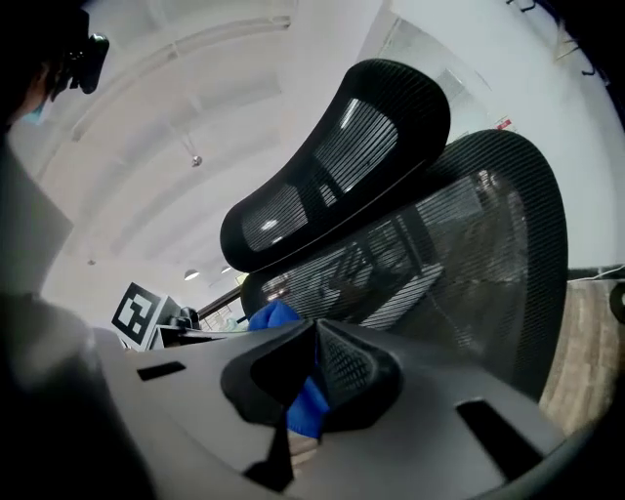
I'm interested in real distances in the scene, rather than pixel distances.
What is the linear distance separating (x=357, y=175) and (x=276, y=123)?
3.613 meters

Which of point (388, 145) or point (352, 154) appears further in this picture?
point (352, 154)

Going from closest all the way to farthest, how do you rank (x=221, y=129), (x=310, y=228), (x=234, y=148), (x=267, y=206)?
(x=310, y=228), (x=267, y=206), (x=221, y=129), (x=234, y=148)

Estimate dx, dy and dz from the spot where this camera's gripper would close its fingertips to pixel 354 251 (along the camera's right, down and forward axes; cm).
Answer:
(5.4, -5.0, 7.1)

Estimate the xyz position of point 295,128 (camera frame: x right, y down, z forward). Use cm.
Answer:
(-37.4, -211.2, 215.0)

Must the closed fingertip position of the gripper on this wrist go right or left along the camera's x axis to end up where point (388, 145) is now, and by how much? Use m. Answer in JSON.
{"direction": "right", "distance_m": 0.073}

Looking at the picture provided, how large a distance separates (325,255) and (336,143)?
0.463 feet

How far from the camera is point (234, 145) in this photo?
95.51 inches

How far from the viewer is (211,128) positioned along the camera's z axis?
1799mm

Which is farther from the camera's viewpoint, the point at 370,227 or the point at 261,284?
the point at 261,284

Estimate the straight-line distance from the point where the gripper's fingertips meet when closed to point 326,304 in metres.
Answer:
0.103

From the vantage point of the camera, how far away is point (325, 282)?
204mm

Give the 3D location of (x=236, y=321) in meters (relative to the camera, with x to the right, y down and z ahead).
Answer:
(-0.316, 0.288, 0.507)

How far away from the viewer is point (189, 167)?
2.171 metres

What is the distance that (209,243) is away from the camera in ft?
15.043

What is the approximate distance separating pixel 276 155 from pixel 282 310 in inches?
165.39

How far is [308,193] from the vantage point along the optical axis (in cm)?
18.8

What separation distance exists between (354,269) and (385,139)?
146mm

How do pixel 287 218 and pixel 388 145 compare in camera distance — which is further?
pixel 287 218

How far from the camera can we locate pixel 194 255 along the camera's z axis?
4.494 meters

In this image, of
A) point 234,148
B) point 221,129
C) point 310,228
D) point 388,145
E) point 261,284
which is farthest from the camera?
point 234,148

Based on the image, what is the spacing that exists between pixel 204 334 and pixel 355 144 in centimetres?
24.6

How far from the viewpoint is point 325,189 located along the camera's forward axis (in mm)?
171

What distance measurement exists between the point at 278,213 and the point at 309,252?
7.6 centimetres

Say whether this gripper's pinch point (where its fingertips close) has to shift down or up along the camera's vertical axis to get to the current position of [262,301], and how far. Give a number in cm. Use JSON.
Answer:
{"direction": "down", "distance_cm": 5.2}

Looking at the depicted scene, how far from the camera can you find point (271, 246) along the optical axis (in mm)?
229

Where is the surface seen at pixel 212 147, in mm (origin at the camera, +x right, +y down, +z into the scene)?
(-2010, -1948, 2163)
